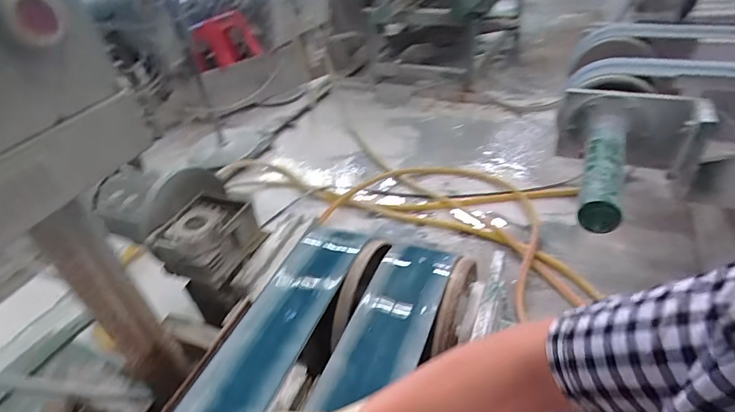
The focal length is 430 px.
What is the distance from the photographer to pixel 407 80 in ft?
9.41

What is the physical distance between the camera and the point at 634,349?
0.25 meters

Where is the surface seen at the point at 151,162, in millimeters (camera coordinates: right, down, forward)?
(-1120, -225, 2226)

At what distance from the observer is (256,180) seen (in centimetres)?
222.6

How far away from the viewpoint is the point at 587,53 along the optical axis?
1.42 m

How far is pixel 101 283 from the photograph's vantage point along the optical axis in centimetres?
53.7

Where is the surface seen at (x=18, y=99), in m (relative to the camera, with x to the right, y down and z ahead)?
(-0.199, -0.061, 0.244)

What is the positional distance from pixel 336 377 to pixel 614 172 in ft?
2.63

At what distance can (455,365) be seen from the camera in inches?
13.93

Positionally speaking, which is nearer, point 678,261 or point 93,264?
point 93,264

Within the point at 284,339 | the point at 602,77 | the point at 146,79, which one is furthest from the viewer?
the point at 146,79

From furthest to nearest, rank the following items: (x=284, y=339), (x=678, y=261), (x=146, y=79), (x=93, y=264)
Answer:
(x=146, y=79)
(x=678, y=261)
(x=284, y=339)
(x=93, y=264)

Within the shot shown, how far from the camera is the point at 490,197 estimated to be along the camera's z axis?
6.695 ft

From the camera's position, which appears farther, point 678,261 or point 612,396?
point 678,261

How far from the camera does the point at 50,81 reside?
251 millimetres

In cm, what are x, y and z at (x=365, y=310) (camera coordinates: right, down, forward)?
(-0.3, 15.4, 63.2)

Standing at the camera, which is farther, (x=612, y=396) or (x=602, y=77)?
(x=602, y=77)

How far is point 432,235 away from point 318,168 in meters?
0.80

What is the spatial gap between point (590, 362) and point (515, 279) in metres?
1.45

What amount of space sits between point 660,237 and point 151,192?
69.02 inches

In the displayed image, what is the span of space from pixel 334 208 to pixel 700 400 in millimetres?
1824

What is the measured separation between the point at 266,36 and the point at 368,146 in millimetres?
945

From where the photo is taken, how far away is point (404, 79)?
2.86m
